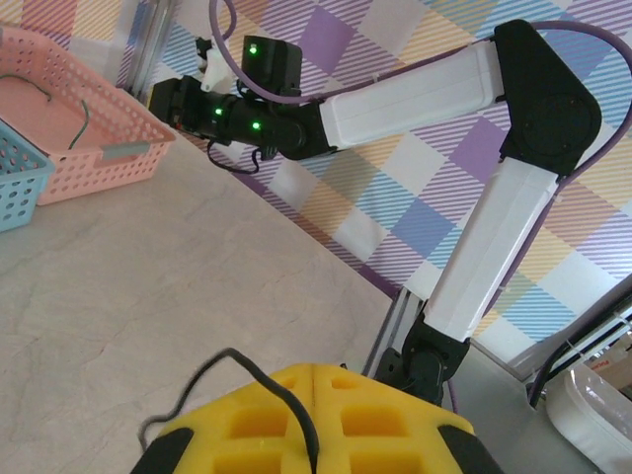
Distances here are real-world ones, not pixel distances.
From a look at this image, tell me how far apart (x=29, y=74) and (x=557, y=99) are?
74.5 centimetres

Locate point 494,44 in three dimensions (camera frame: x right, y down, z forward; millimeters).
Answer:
(155, -163, 324)

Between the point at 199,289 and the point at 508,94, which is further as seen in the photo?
the point at 199,289

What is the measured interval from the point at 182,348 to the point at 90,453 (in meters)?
0.130

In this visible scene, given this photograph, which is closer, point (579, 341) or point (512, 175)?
point (512, 175)

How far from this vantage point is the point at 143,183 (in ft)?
1.952

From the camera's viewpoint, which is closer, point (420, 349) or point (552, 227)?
point (420, 349)

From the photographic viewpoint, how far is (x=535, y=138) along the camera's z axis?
1.059 ft

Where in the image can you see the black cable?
(238, 354)

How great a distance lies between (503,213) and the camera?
36.2 cm

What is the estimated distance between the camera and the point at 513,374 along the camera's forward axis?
739 mm

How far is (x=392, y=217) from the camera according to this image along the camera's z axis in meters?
0.756

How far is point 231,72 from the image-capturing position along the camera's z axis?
1.688 ft

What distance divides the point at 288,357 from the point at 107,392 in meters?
0.208

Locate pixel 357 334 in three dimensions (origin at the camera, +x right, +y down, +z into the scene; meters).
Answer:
(0.072, 0.146, 0.589)

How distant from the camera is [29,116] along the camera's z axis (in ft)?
1.858

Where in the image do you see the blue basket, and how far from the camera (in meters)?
[18, 182], 0.370 meters

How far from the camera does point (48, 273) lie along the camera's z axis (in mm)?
395

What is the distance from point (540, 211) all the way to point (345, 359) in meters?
0.307
